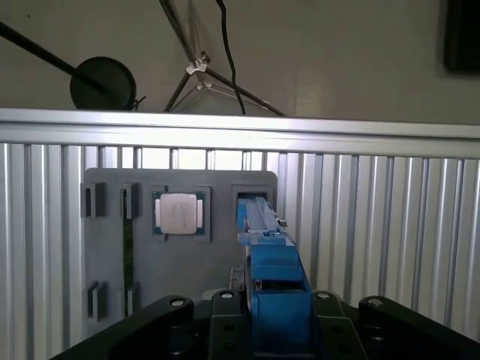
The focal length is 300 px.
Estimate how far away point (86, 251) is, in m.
0.312
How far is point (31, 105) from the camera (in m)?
1.072
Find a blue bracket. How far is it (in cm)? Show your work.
Location: (279, 284)
Edges: (250, 277), (303, 269)
Span in pixels = sqrt((303 - 250)^2 + (277 - 269)^2) = 54 px
True span ≈ 2.1 cm
Depth = focal length * true span / span in pixels = 300 * 2.1 / 54 = 11.7 cm
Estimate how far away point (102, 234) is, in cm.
31.1
